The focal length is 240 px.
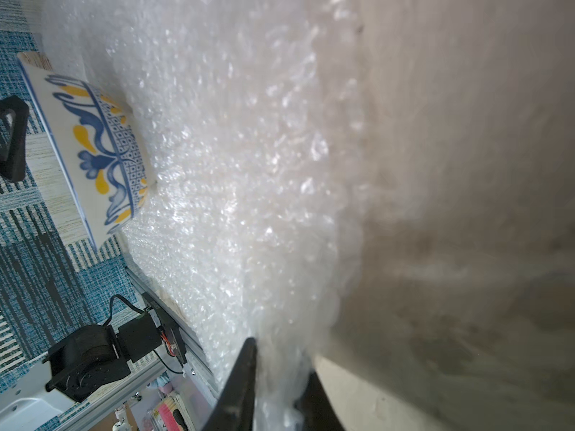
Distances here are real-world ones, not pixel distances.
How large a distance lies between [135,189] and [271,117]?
0.429 feet

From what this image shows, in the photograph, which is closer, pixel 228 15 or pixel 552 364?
pixel 552 364

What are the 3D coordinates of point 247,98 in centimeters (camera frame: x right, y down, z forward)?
(-1.4, -3.6, 7.9)

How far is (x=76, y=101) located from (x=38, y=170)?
0.631m

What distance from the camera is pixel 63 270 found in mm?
577

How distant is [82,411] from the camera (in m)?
0.600

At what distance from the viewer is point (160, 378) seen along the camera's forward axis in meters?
0.716

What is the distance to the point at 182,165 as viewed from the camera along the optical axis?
0.136 meters

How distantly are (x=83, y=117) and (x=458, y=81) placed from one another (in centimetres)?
17.3

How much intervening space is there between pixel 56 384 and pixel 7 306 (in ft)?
1.254

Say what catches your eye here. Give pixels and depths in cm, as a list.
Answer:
- bubble wrap (230, 167): 9.8 cm

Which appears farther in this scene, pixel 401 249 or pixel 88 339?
pixel 88 339

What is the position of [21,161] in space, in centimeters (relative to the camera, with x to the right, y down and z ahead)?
(-28.6, -5.5, 24.1)

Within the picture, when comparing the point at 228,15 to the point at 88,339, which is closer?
the point at 228,15

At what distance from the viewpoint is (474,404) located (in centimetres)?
6.8

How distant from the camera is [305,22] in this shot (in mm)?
61

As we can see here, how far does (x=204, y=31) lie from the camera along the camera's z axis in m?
0.085

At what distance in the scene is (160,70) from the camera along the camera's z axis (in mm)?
120
